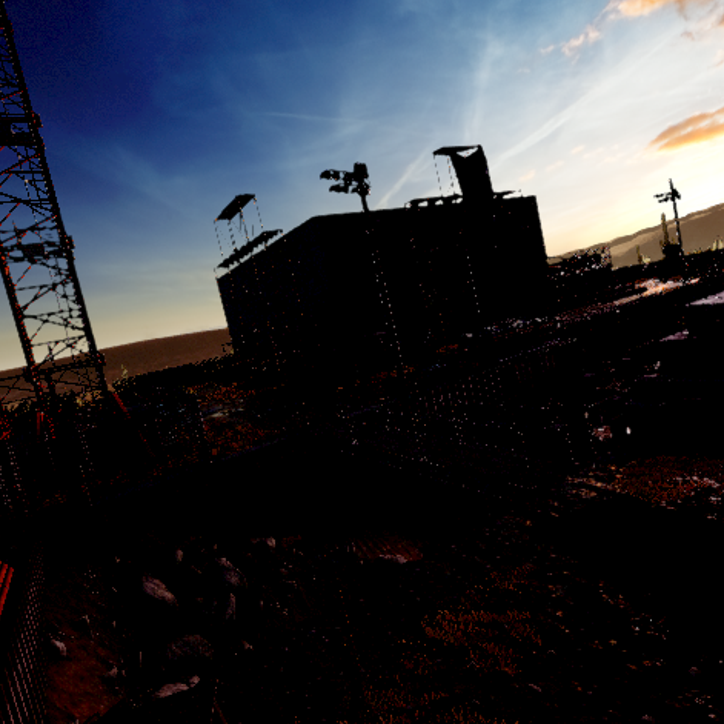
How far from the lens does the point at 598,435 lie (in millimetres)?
31424

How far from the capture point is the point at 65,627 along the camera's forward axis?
13233 millimetres

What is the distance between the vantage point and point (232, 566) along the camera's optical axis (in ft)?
51.9

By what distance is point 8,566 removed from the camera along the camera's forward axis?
11.9 meters

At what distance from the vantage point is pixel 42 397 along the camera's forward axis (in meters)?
22.2

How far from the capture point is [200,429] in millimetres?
19585

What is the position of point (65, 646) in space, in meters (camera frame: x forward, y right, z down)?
(12.64, -7.31, 7.03)

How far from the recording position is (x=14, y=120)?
19925 millimetres

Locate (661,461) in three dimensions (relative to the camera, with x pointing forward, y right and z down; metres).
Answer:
(10.28, 6.41, 2.12)

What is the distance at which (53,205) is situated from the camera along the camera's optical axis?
2248 cm

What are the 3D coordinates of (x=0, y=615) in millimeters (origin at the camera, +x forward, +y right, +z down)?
(10527, -7392, 5199)

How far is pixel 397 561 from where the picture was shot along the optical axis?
58.7ft
